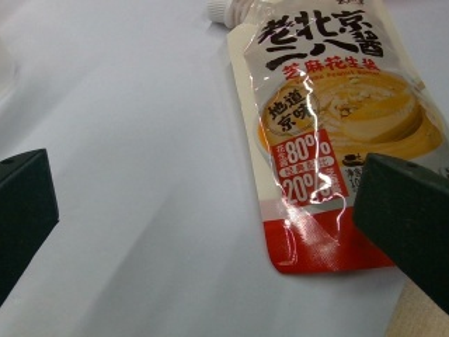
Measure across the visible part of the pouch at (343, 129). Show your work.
Physical span ~ 8.5 cm
Edge pixels: (250, 147), (438, 111)
Span in the image = sqrt((438 - 250)**2 + (147 - 111)**2) = 191 px
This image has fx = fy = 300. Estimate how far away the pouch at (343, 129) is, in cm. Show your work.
Depth = focal length * physical span / span in the image = 300 * 8.5 / 191 = 13.4 cm
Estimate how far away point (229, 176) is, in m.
0.140
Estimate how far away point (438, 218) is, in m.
0.065
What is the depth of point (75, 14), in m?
0.214
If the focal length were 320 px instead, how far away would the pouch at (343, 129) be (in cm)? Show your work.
Depth = focal length * physical span / span in the image = 320 * 8.5 / 191 = 14.2 cm
